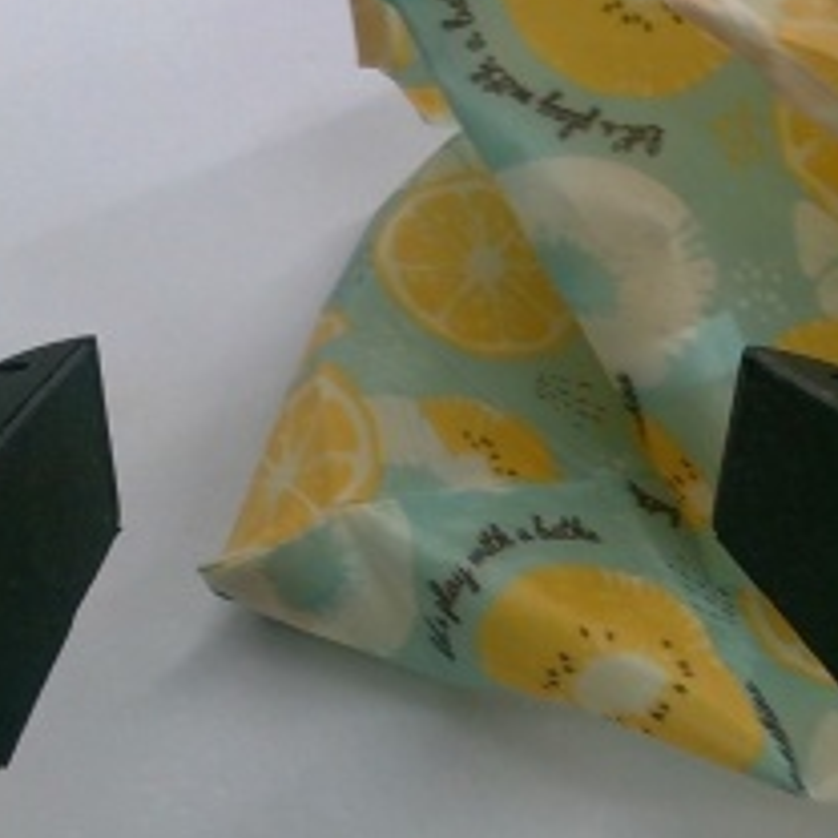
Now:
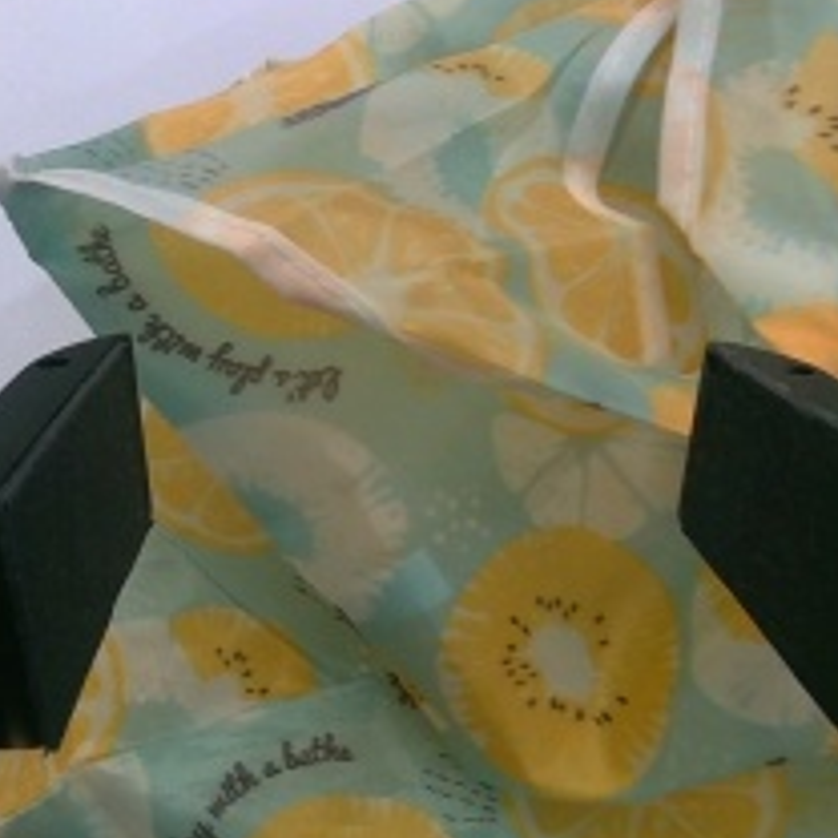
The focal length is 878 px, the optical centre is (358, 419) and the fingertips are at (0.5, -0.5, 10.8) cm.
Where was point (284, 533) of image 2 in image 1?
[583, 290]
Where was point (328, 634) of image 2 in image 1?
[573, 435]
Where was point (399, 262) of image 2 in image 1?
out of view
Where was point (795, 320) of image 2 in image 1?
out of view
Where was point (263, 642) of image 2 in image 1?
[508, 434]
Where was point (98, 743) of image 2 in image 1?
[359, 490]
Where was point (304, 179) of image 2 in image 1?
out of view
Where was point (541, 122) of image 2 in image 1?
out of view
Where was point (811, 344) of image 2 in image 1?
out of view
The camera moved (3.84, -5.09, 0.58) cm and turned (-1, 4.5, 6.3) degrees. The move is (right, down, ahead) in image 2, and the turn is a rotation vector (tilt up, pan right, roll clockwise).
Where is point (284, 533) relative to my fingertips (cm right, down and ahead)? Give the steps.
Match in image 1: (583, 290)
Lens distortion: small
Corrected for the turn = (583, 290) rotated by (1, -4.5, -6.3) degrees = (495, 257)
Disparity in y = 257 - 533 = -276 px
Pixels from centre = 257 - 419 = -162 px
Depth = (focal length · move down - pixels from centre · move ahead) / disparity = (878 · (-5.09) - (-162) · 0.58) / (-276) = (-4469.02 - (-93.96)) / (-276) = -4375.06 / (-276) = 15.9 cm
Right of the camera = (x - centre x) · depth / focal length = (284 - 358) · 15.9 / 878 = -1.3 cm
Down from the camera = (y - centre y) · depth / focal length = (533 - 419) · 15.9 / 878 = 2.1 cm
Offset = (right, down, depth) - fingertips = (-1.3, 2.1, 15.9) - (0.5, -0.5, 10.8) = (-1.8, 2.6, 5.1) cm
If I closed now, would that point be between the fingertips? no
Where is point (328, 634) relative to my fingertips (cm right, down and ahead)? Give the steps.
Match in image 1: (573, 435)
Lens distortion: small
Corrected for the turn = (573, 435) rotated by (1, -4.5, -6.3) degrees = (501, 400)
Disparity in y = 400 - 634 = -234 px
Pixels from centre = 400 - 419 = -19 px
Depth = (focal length · move down - pixels from centre · move ahead) / disparity = (878 · (-5.09) - (-19) · 0.58) / (-234) = (-4469.02 - (-11.02)) / (-234) = -4458 / (-234) = 19.1 cm
Right of the camera = (x - centre x) · depth / focal length = (328 - 358) · 19.1 / 878 = -0.7 cm
Down from the camera = (y - centre y) · depth / focal length = (634 - 419) · 19.1 / 878 = 4.7 cm
Offset = (right, down, depth) - fingertips = (-0.7, 4.7, 19.1) - (0.5, -0.5, 10.8) = (-1.2, 5.2, 8.3) cm
If I closed now, would that point be between the fingertips? no
